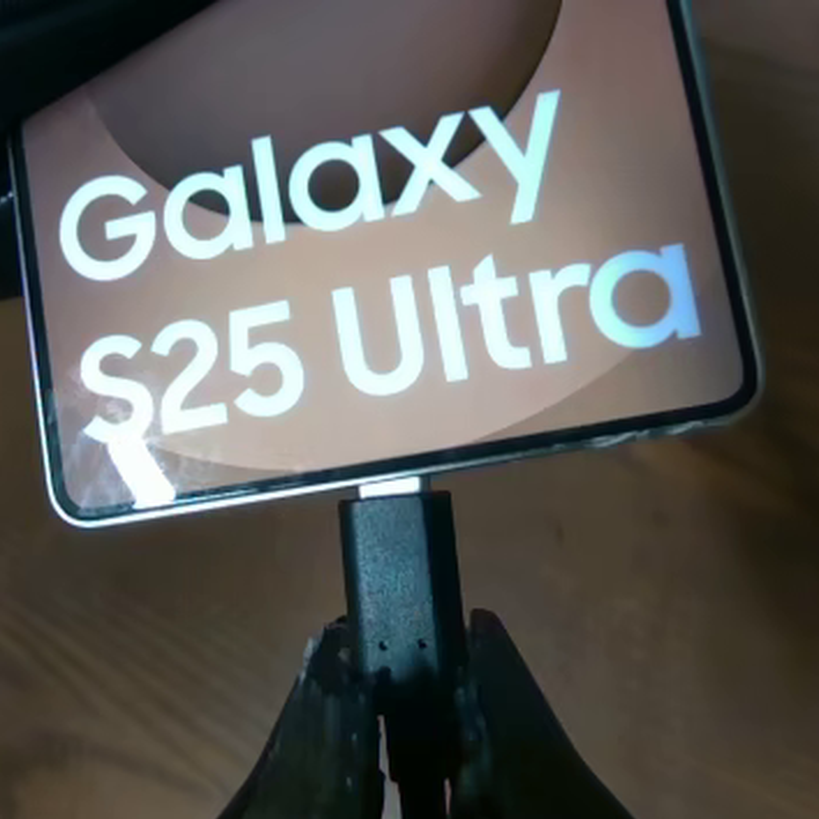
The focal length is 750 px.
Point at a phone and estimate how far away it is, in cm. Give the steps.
Position in the image: (382, 257)
Edges: (25, 285), (719, 173)
Apparent span = √((719 − 25)² + (285 − 173)²) = 703 px
Physical span ≈ 7.4 cm
Distance from the camera = focal length × physical span / apparent span = 750 × 7.4 / 703 = 7.9 cm
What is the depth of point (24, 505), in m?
0.371
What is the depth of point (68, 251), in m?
0.083
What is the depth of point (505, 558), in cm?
29.6
